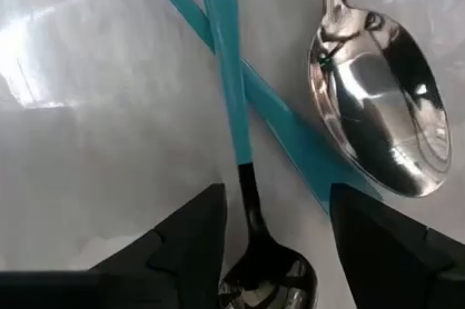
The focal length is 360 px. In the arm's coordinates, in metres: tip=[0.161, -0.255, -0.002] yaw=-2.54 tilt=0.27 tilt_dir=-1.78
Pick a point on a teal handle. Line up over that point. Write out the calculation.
Teal handle: pixel (238, 145)
Where the gripper would land: (266, 188)
Error right in the picture ≈ -0.012 m
Error up in the picture ≈ 0.017 m
Picture right, in the arm's axes = (cos(yaw), sin(yaw)) = (cos(-2.54), sin(-2.54)) = (-0.824, -0.566)
Picture up, in the arm's axes = (-sin(yaw), cos(yaw)) = (0.566, -0.824)
Move = error right · picture right + error up · picture up = -0.012 · (-0.824, -0.566) + 0.017 · (0.566, -0.824) = (0.020, -0.007) m
Goal = tip + move = (0.161, -0.255) + (0.020, -0.007) = (0.181, -0.262) m
Length of the move = √(0.020² + (-0.007)²) = 0.021 m
Lined up before the move (within 0.02 m)? 0.021 ≥ 0.02, so no
